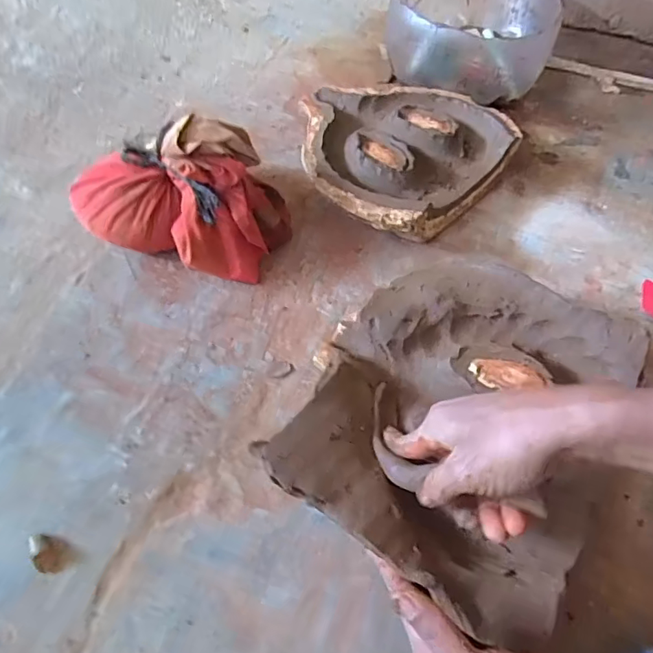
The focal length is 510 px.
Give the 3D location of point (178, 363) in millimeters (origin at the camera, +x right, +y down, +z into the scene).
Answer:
(-150, 38, 514)

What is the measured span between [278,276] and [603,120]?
1.831ft

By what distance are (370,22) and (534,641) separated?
3.068ft

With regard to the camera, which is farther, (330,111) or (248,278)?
(330,111)

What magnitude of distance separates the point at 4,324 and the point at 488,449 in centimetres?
49.2

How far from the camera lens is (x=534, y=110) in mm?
768

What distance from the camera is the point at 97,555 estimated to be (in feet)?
1.37

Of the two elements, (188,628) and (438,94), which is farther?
(438,94)

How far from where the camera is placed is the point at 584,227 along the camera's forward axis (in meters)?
0.64

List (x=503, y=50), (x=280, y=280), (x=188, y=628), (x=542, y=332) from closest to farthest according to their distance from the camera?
(x=188, y=628) → (x=542, y=332) → (x=280, y=280) → (x=503, y=50)

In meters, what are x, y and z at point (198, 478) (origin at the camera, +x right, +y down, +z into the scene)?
(-0.116, 0.137, 0.459)

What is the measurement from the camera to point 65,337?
521 mm

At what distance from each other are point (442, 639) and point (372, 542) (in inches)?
3.04

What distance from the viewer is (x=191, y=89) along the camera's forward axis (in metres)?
0.76

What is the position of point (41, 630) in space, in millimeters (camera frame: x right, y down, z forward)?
(-217, 232, 387)

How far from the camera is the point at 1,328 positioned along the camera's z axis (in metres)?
0.53

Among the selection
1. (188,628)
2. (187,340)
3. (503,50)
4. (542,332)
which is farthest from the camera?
(503,50)

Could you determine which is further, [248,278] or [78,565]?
[248,278]

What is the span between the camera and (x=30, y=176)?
2.114 ft

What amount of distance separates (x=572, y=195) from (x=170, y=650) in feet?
2.22

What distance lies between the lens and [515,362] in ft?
1.51

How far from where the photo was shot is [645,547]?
442 mm

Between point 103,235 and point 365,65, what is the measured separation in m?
0.52
